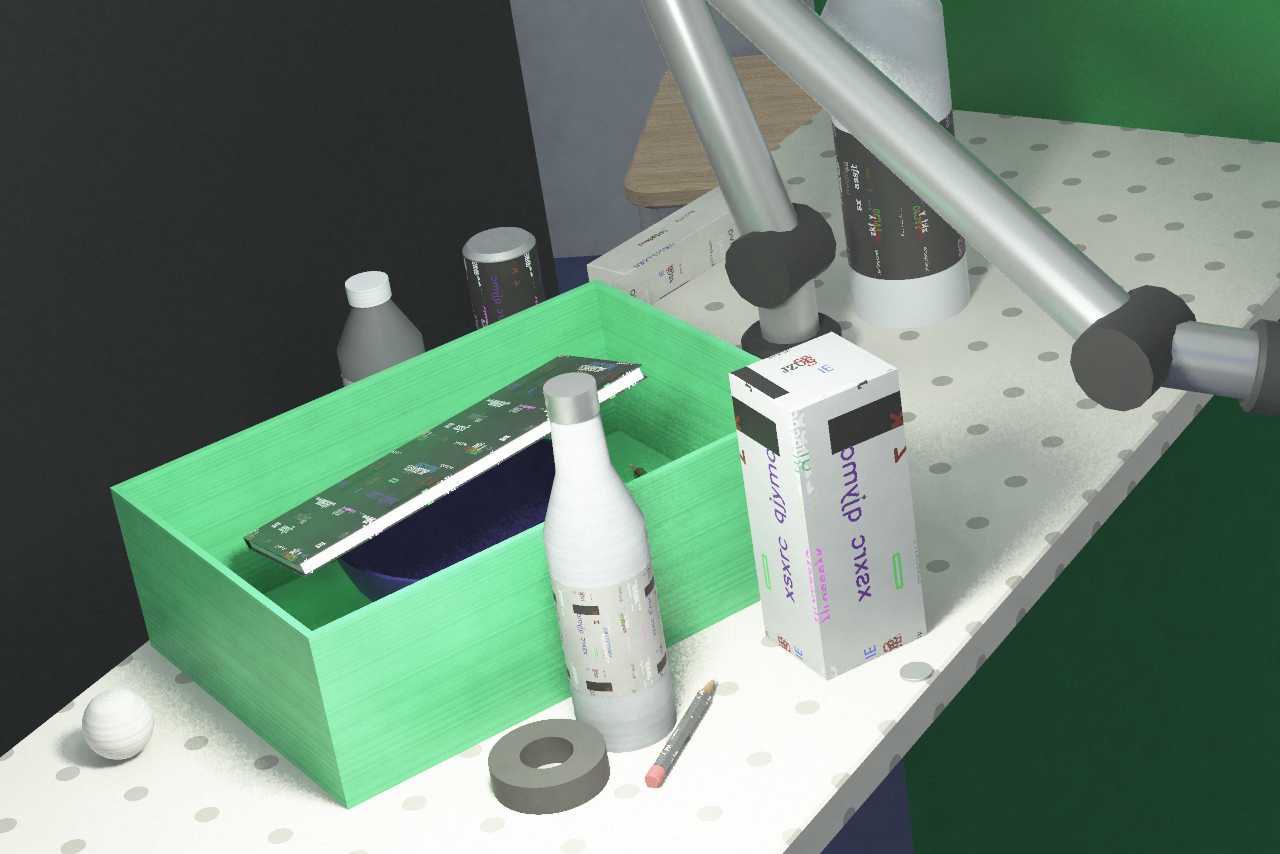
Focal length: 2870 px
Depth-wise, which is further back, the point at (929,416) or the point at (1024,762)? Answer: Probably the point at (1024,762).
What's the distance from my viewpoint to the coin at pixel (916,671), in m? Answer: Close to 1.73 meters.
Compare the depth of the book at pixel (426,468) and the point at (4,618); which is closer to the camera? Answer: The book at pixel (426,468) is closer.
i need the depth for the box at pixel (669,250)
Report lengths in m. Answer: 2.23 meters.
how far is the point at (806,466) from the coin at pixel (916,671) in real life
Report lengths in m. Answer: 0.15 meters or so.
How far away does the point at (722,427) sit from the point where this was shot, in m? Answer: Roughly 1.92 meters.
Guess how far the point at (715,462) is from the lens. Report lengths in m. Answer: It's about 1.77 meters away.
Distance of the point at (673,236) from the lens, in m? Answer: 2.25 meters, roughly.
